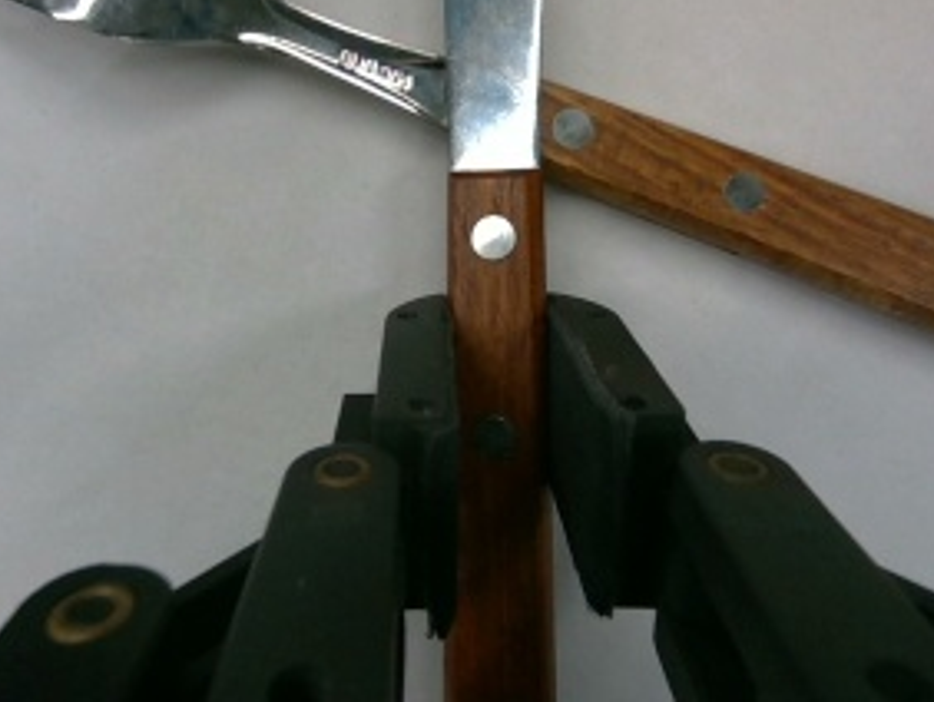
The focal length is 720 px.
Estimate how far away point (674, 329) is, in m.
0.116
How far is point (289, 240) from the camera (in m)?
0.117
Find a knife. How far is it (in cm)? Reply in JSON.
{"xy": [498, 230], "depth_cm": 9.0}
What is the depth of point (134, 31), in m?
0.105
